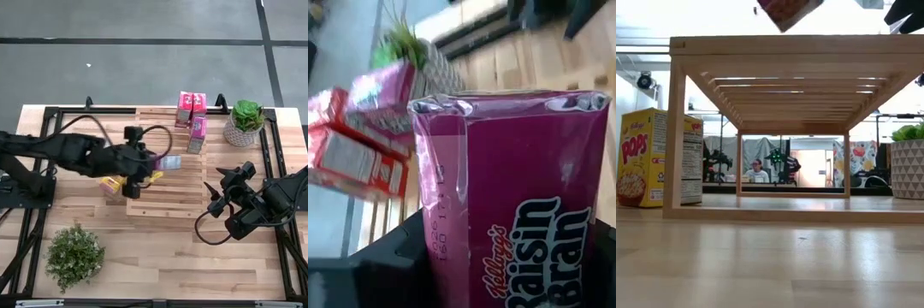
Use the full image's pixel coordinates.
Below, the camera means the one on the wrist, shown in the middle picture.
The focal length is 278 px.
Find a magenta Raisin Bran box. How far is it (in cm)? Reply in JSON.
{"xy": [524, 171], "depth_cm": 5.6}
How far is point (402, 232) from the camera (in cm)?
7.0
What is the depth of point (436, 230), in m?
0.061
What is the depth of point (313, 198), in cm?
222.1
